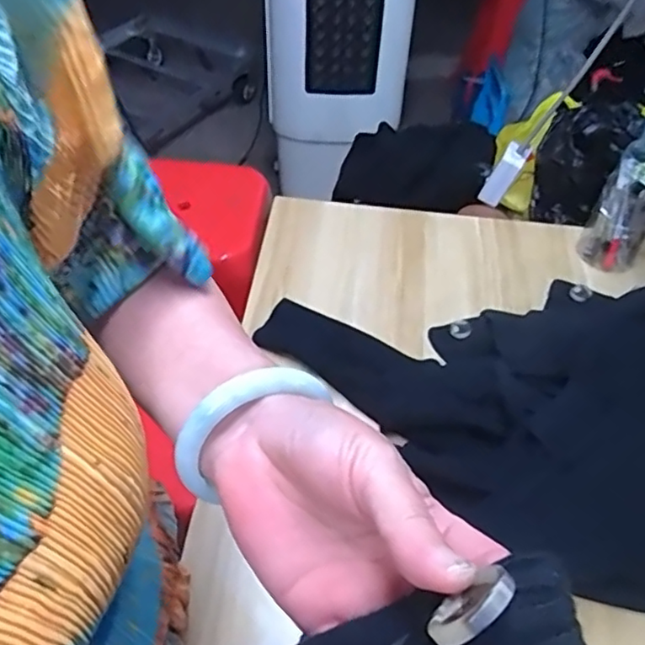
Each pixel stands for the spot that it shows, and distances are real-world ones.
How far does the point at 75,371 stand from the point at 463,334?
594mm

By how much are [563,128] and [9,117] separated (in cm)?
84.1

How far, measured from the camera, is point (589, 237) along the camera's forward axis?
86.3 cm

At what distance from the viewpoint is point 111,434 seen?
0.23 m

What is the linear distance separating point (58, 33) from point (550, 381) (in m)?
0.53

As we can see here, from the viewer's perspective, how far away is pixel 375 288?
32.67 inches

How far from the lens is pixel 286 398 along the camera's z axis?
233mm

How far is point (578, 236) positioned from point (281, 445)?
79.7 cm

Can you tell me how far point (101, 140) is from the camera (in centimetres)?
25.0

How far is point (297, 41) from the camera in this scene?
5.159 ft

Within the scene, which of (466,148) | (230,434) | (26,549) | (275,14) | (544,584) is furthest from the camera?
(275,14)

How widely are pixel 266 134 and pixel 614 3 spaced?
112.6cm

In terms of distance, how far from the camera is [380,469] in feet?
0.64

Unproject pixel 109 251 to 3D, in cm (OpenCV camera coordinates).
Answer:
(-10.5, -3.4, 30.5)

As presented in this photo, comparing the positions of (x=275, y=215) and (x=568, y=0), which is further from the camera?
(x=568, y=0)

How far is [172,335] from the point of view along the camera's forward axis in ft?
0.96

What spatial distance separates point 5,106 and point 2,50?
18mm

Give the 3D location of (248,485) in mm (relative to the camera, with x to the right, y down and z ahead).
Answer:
(-27, 59, 215)

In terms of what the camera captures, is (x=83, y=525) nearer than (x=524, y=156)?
Yes

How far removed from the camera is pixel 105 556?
210 mm

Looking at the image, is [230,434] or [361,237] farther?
[361,237]

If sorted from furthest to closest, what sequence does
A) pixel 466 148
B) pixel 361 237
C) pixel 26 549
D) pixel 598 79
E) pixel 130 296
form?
pixel 598 79
pixel 466 148
pixel 361 237
pixel 130 296
pixel 26 549

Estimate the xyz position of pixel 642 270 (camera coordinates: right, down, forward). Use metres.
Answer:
(0.444, -0.070, 0.866)
